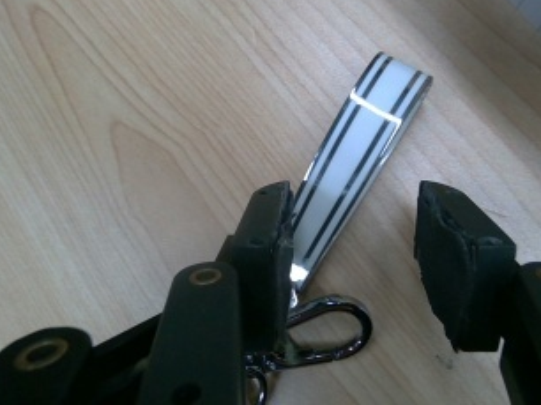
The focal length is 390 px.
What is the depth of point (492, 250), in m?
0.069
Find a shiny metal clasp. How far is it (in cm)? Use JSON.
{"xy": [327, 329], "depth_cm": 11.5}
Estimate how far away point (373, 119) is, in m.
0.103
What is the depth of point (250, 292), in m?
0.073
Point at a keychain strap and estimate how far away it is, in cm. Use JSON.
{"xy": [359, 149], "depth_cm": 10.3}
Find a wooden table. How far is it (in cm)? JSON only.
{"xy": [83, 140], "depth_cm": 13.3}
